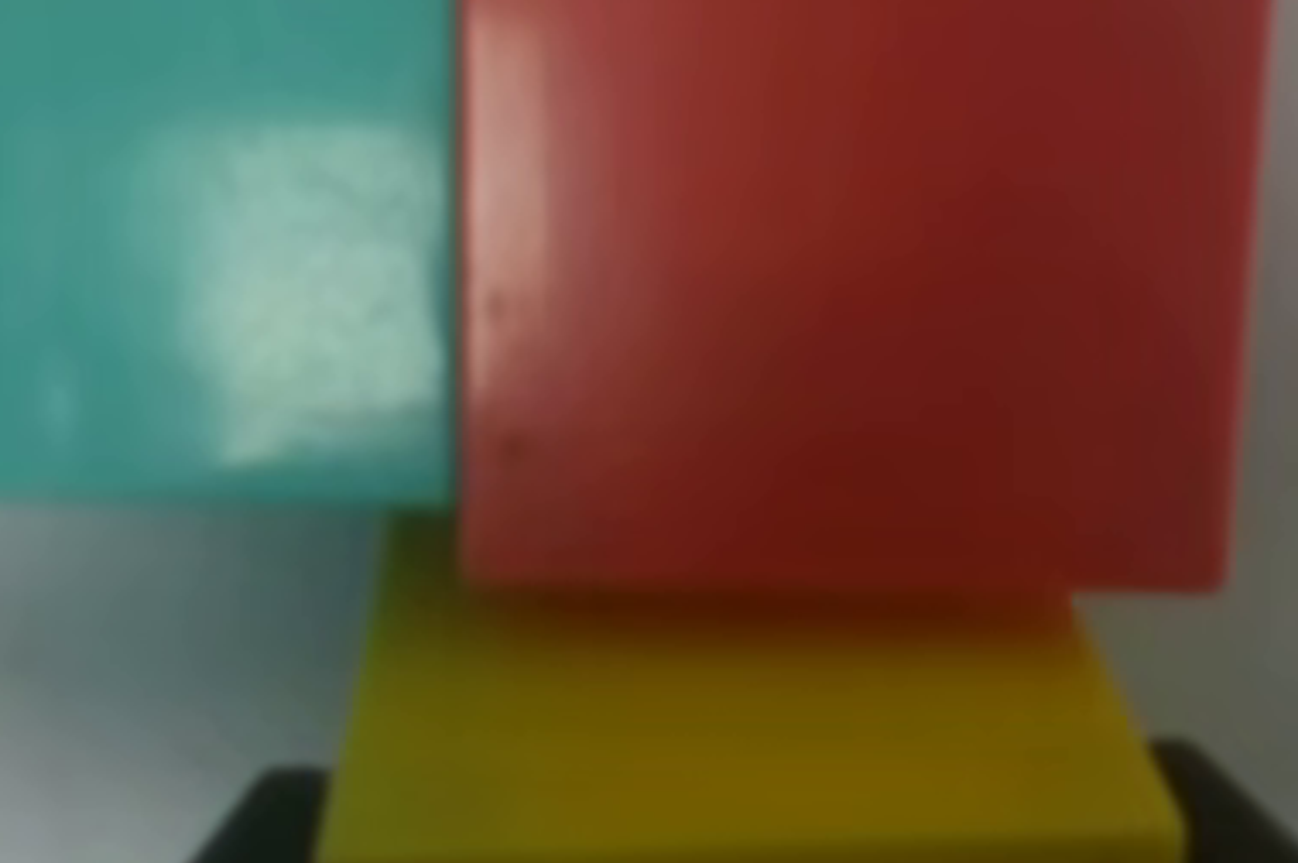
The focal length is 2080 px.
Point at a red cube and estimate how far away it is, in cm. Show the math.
Location: (864, 111)
Opposite edges: (465, 190), (1252, 206)
Size in pixels = sqrt((1252 - 465)^2 + (206 - 190)^2) = 787 px
Real size ≈ 4.0 cm
Depth = focal length * real size / size in pixels = 2080 * 4.0 / 787 = 10.6 cm
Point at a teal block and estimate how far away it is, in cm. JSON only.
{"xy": [59, 8], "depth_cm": 10.5}
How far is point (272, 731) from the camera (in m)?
0.150
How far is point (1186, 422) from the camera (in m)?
0.107
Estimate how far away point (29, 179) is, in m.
0.107
